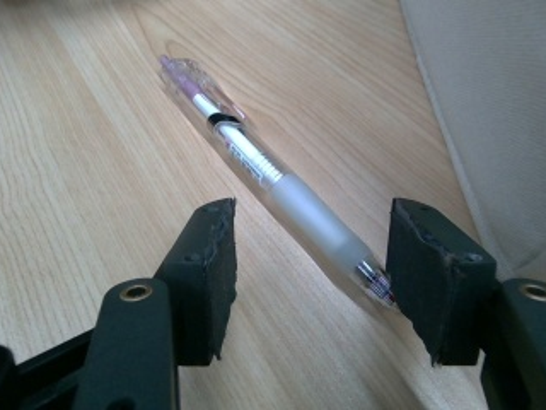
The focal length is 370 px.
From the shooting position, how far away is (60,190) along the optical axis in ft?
0.466

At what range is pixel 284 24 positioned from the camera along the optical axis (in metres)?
0.196

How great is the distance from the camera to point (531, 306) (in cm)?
5.9

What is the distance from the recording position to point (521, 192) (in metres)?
0.091

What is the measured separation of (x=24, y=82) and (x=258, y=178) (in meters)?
0.136

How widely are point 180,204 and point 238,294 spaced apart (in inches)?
1.63

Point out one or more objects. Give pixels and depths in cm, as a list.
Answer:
- pen (272, 180): 13.1 cm
- case (536, 128): 8.1 cm

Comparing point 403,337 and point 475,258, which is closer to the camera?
point 475,258

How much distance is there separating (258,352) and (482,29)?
109 millimetres

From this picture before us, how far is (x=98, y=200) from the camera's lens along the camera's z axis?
0.453ft

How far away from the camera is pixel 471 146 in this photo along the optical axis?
118 millimetres

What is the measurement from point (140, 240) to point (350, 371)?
0.258 ft

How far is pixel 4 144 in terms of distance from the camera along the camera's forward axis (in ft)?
0.521

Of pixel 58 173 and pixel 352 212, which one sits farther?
pixel 58 173

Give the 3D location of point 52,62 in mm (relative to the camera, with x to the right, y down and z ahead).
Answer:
(-113, -73, 191)

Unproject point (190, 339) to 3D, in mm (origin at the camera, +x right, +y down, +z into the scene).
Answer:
(-16, 26, 71)

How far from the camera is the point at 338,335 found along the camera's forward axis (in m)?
0.104

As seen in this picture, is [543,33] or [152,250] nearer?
[543,33]
